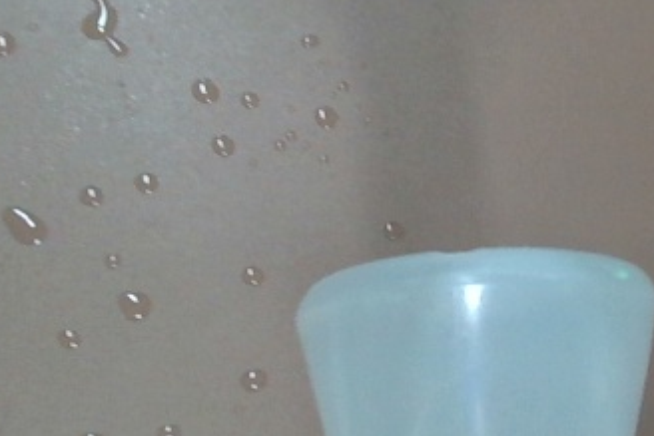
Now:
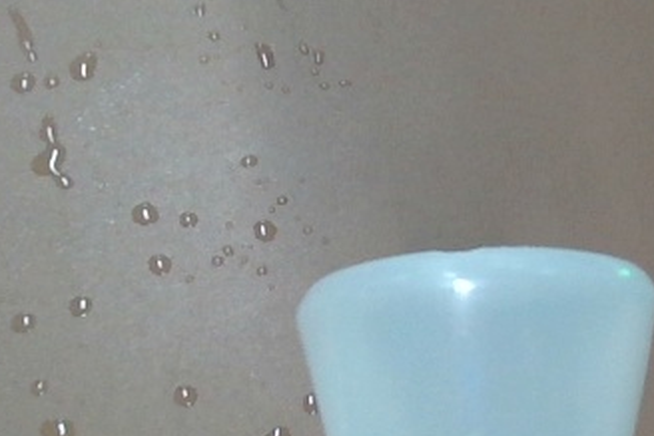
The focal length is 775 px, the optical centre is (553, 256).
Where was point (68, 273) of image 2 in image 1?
[131, 148]
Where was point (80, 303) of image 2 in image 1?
[145, 179]
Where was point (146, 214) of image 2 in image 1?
[205, 90]
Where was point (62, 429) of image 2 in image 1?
[139, 301]
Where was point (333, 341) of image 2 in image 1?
moved
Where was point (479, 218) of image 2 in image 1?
[534, 118]
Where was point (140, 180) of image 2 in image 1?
[198, 52]
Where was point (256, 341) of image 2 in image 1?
[318, 227]
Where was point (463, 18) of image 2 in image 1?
out of view
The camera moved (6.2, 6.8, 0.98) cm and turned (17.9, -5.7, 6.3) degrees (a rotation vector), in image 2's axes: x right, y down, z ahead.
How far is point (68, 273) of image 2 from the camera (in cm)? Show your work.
Match in image 1: (131, 148)
Lens distortion: small
With the camera's turn undone = (131, 148) rotated by (-17.9, 5.7, -6.3) degrees = (226, 433)
Disparity in y = 433 - 273 = 160 px
Pixels from centre = 433 - 256 = 177 px
Depth = (focal length * move down - pixels from centre * move ahead) / disparity = (775 * 6.8 - 177 * 0.98) / 160 = (5270 - 173.46) / 160 = 5096.54 / 160 = 31.9 cm
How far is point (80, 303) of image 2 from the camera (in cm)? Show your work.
Match in image 1: (145, 179)
Lens distortion: small
With the camera's turn undone = (145, 179) rotated by (-17.9, 5.7, -6.3) degrees = (237, 462)
Disparity in y = 462 - 303 = 159 px
Pixels from centre = 462 - 256 = 206 px
Depth = (focal length * move down - pixels from centre * move ahead) / disparity = (775 * 6.8 - 206 * 0.98) / 159 = (5270 - 201.88) / 159 = 5068.12 / 159 = 31.9 cm
